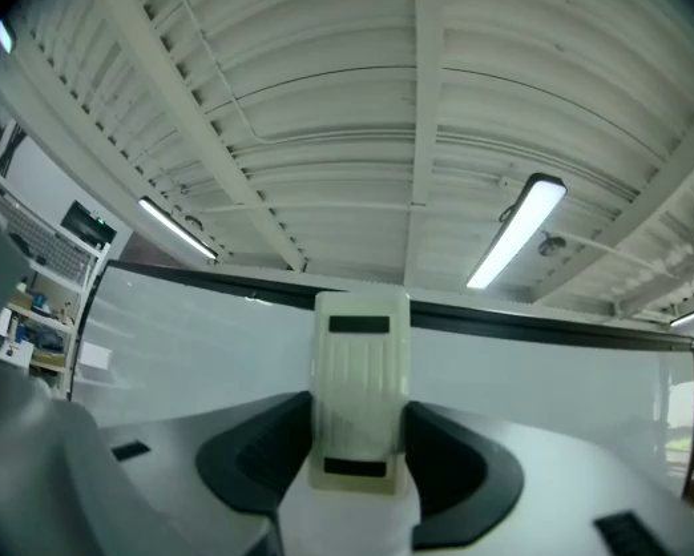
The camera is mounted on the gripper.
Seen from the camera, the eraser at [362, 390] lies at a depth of 0.3ft.
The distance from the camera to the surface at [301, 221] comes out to 7.1ft.
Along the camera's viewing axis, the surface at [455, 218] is 5.1ft out.
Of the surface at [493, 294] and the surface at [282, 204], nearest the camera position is the surface at [282, 204].
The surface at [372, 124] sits 3.5ft from the camera.
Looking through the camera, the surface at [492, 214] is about 4.6ft away.
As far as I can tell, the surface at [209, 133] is 4.0ft from the camera.
